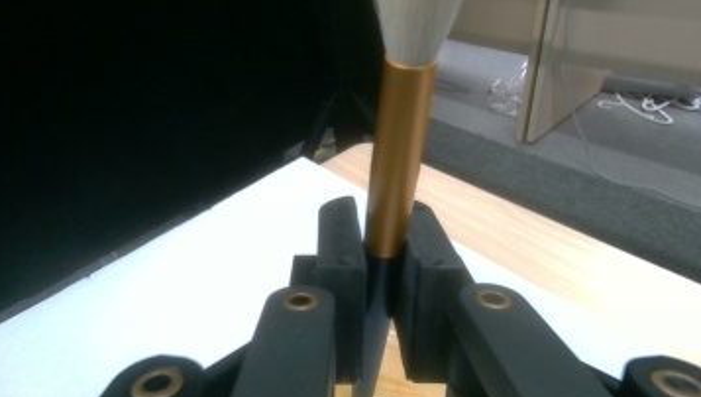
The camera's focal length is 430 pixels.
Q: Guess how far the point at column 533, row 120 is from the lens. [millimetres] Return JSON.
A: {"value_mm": 1670}
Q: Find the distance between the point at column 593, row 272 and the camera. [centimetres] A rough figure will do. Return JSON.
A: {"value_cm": 35}
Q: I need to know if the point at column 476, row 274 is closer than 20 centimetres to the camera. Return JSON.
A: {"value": false}
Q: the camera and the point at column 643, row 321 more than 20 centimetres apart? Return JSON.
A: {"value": true}
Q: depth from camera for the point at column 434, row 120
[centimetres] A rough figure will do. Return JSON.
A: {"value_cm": 195}
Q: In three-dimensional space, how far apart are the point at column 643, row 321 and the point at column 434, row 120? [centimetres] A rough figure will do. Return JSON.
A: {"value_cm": 170}
